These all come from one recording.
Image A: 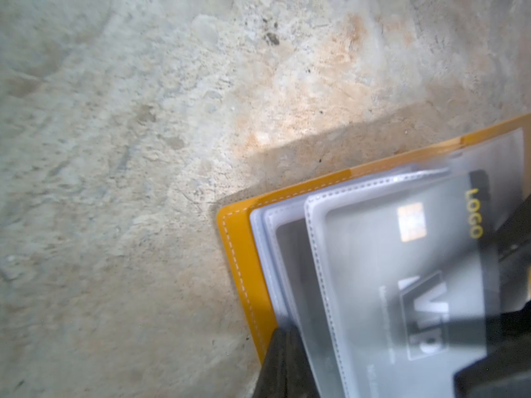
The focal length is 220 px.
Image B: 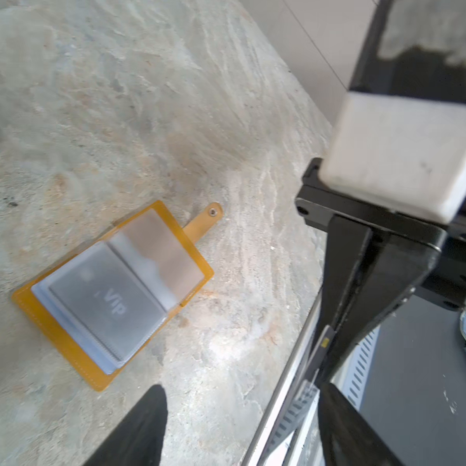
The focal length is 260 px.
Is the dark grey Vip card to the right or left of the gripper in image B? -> left
